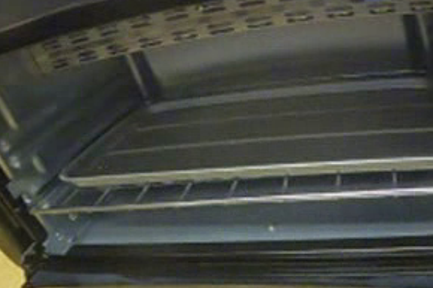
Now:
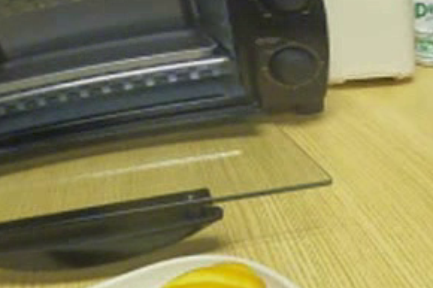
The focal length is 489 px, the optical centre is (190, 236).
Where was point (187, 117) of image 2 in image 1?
[414, 270]
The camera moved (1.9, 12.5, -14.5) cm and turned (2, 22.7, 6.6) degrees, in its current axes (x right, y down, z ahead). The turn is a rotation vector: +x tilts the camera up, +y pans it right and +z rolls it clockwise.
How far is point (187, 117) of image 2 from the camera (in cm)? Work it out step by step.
Same point in image 1: (414, 270)
Lens distortion: too large to triangulate
Depth by eye ≈ 37.2 cm
